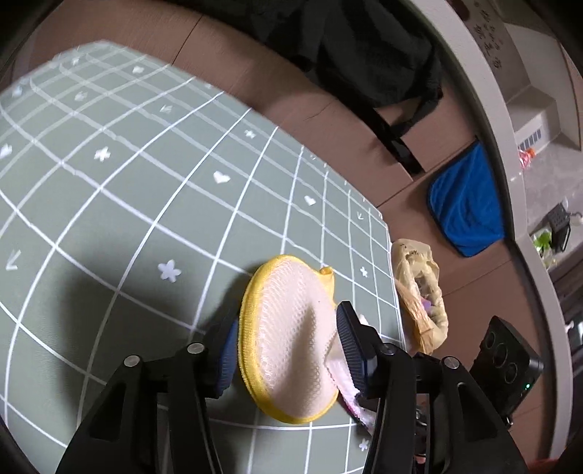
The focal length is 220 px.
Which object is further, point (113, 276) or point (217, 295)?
point (217, 295)

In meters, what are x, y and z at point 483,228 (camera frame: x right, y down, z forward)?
(0.480, -0.045, 0.410)

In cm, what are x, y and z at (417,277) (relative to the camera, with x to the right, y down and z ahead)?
(32.4, 8.1, 51.3)

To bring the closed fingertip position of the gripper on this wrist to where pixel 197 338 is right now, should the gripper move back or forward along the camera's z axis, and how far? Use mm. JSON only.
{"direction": "back", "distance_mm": 19}

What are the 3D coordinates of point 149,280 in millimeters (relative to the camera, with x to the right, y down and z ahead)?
(-81, 19, 108)

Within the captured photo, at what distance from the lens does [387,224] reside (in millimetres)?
443

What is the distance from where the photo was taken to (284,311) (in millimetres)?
121

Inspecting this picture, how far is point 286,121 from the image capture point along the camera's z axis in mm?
296

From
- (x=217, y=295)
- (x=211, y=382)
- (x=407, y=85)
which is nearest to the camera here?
(x=211, y=382)

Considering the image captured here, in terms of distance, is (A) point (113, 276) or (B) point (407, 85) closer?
(A) point (113, 276)

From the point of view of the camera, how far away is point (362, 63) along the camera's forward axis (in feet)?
0.688

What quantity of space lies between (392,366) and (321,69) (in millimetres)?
315

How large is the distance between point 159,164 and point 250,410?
0.184 meters

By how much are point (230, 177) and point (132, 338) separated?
0.506 ft

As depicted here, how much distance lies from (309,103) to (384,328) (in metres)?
0.315

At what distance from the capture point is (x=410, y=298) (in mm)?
344

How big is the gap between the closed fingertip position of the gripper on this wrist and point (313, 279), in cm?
3.2

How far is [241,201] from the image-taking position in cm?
18.7

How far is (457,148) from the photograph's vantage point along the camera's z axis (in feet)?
0.936

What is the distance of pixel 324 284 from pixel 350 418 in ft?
0.404

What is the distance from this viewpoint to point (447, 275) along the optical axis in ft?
1.944

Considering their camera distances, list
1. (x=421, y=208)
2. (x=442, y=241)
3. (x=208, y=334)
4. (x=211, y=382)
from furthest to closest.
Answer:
(x=442, y=241)
(x=421, y=208)
(x=208, y=334)
(x=211, y=382)

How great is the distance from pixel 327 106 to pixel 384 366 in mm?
319

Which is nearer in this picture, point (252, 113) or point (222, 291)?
point (222, 291)

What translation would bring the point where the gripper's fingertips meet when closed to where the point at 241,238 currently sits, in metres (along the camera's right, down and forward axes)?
(-0.039, -0.041, 0.037)

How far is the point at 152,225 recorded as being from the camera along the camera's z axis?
0.403 ft

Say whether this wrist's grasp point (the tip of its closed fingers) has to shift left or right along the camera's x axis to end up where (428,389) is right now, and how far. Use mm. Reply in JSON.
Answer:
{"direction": "right", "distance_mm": 52}
